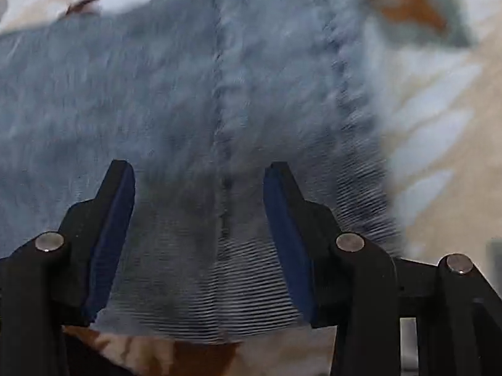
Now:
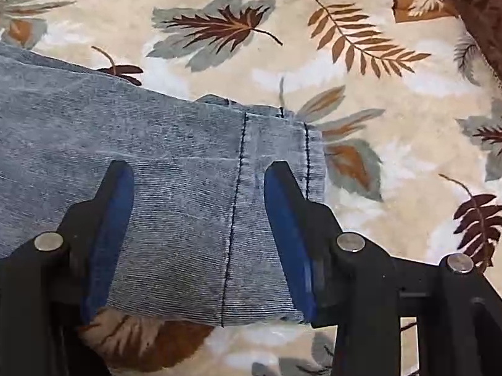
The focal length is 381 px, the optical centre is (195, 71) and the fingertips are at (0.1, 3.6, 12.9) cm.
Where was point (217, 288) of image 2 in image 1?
[212, 286]
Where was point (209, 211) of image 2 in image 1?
[185, 154]
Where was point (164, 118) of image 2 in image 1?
[104, 42]
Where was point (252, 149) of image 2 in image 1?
[233, 34]
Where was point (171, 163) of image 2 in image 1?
[122, 99]
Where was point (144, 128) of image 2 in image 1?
[86, 67]
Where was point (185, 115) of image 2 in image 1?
[129, 27]
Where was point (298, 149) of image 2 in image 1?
[304, 9]
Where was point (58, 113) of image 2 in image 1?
[2, 92]
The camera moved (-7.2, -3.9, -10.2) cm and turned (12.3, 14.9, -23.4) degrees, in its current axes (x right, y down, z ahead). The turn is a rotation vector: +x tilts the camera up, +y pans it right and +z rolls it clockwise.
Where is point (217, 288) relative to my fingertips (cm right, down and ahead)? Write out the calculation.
In image 1: (212, 286)
Lens distortion: noticeable, but triangulation still works here
Corrected for the turn = (212, 286) rotated by (-12.3, -14.9, 23.4) degrees = (-20, 390)
Shift in x = -20 − 217 = -237 px
Pixels from centre = -20 − 195 = -215 px
Depth = (focal length × move right − pixels from centre × move ahead) / shift = (381 × (-7.2) − (-215) × (-10.2)) / (-237) = (-2743.2 − 2193) / (-237) = -4936.2 / (-237) = 20.8 cm
Right of the camera ≈ 1.3 cm
Down from the camera ≈ 13.5 cm
Offset = (right, down, depth) − fingertips = (1.3, 13.5, 20.8) − (0.1, 3.6, 12.9) = (1.2, 9.9, 7.9) cm
Is that point where the fingertips would close? no
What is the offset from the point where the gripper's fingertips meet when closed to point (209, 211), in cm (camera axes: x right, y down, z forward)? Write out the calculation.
In image 1: (185, 154)
Lens distortion: small
Corrected for the turn = (185, 154) rotated by (-12.3, -14.9, 23.4) degrees = (25, 216)
Shift in x = 25 − 209 = -184 px
Pixels from centre = 25 − 195 = -170 px
Depth = (focal length × move right − pixels from centre × move ahead) / shift = (381 × (-7.2) − (-170) × (-10.2)) / (-184) = (-2743.2 − 1734) / (-184) = -4477.2 / (-184) = 24.3 cm
Right of the camera ≈ 1.0 cm
Down from the camera ≈ 9.4 cm
Offset = (right, down, depth) − fingertips = (1.0, 9.4, 24.3) − (0.1, 3.6, 12.9) = (0.9, 5.8, 11.4) cm
Is that point where the fingertips would close? no
